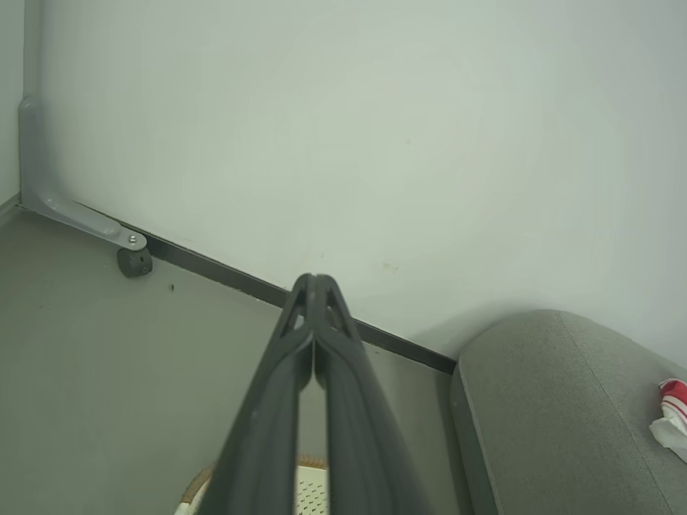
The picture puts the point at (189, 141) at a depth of 51.4cm.
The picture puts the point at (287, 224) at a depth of 61.4cm.
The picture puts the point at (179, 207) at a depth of 59.0cm.
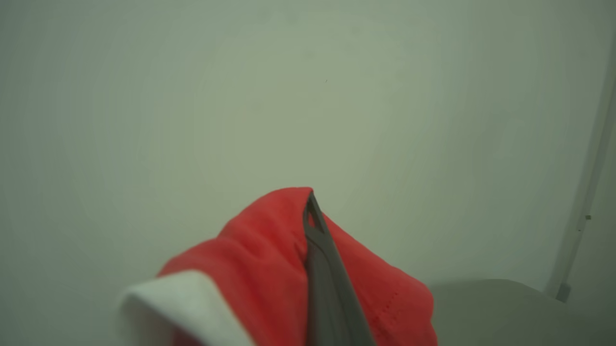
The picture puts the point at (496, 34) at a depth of 60.4cm.
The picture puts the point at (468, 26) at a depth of 57.1cm.
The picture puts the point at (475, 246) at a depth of 79.9cm.
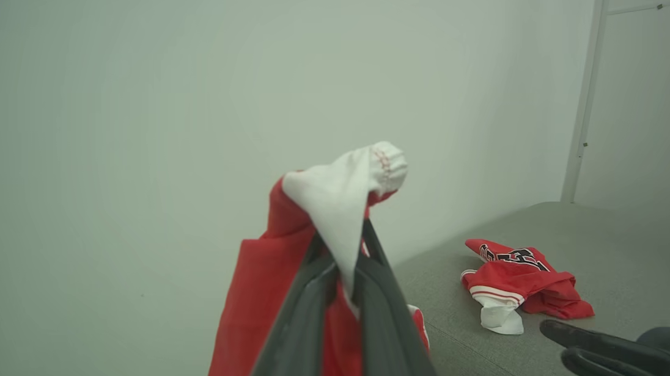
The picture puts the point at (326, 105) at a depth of 52.8cm.
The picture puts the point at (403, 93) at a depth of 63.1cm.
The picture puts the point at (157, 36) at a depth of 35.4cm.
